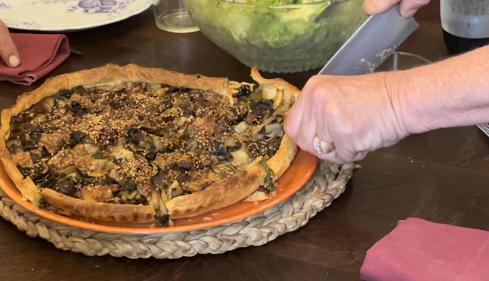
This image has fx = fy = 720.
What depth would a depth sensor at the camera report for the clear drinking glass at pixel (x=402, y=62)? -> 0.933 m.
